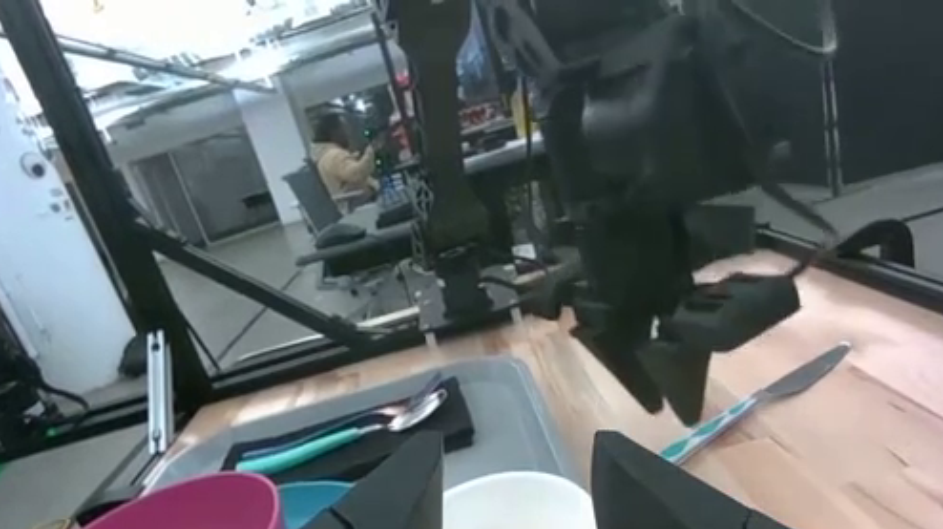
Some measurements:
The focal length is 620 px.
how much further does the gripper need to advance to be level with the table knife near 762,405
30.3cm
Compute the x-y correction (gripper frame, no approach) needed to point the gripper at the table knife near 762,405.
right 20.9cm; down 13.9cm
